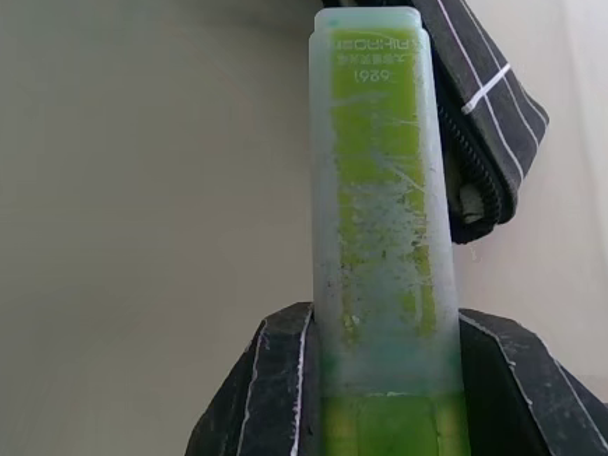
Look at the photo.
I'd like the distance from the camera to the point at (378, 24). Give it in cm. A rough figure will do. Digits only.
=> 11
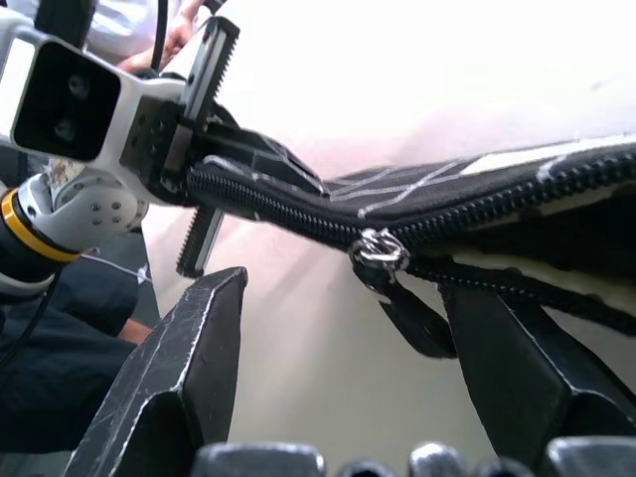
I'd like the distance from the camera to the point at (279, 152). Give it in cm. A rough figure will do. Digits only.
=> 16
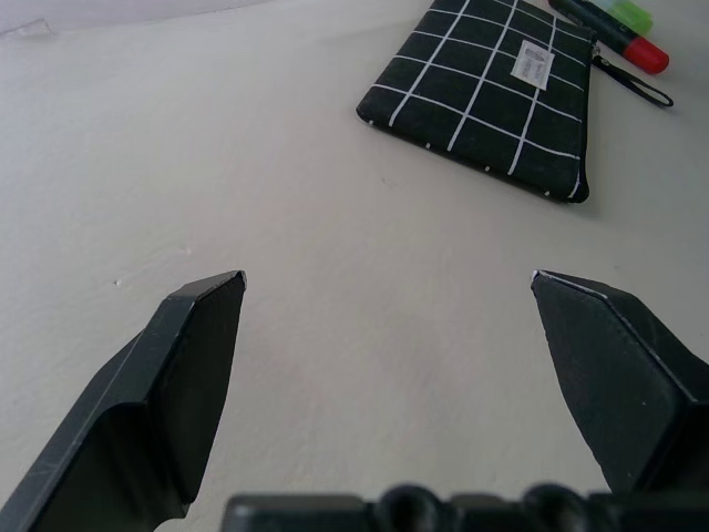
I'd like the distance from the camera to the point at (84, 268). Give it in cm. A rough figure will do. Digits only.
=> 16
